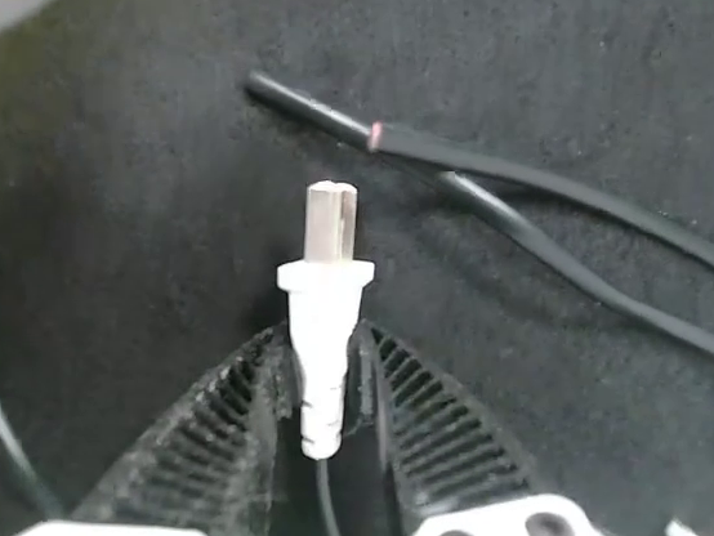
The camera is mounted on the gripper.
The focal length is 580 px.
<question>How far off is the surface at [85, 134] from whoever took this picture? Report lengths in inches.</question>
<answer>4.6 inches</answer>
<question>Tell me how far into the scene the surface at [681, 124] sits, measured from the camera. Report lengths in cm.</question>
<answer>13.6 centimetres</answer>
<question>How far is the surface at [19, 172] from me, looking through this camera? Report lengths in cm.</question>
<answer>11.5 centimetres</answer>
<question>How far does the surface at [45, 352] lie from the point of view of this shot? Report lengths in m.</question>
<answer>0.117 metres</answer>
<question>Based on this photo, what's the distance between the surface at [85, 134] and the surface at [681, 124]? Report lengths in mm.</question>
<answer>130 millimetres</answer>
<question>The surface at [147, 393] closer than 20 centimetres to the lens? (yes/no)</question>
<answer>yes</answer>
